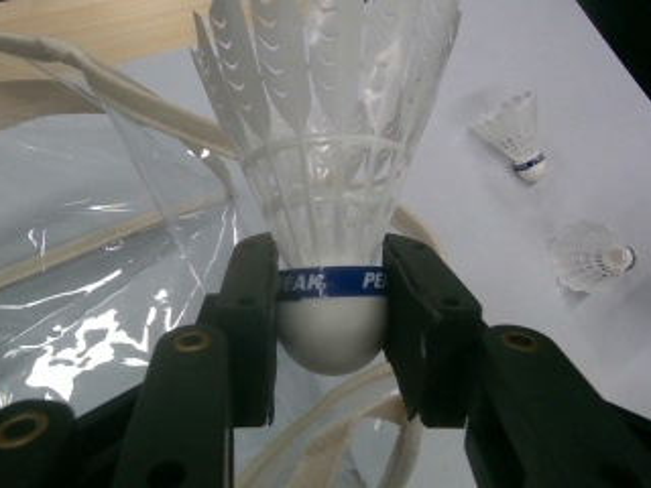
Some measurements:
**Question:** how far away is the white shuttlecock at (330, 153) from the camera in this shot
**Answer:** 0.084 m, roughly.

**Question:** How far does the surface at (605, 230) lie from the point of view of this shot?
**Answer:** I'd estimate 0.437 m.

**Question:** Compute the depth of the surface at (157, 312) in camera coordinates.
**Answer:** Around 0.303 m.

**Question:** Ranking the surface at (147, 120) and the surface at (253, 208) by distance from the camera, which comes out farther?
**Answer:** The surface at (253, 208), it's more distant.

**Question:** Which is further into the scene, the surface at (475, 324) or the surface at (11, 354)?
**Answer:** The surface at (11, 354) is the more distant one.

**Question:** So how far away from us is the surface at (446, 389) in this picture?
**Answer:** Close to 0.080 m.

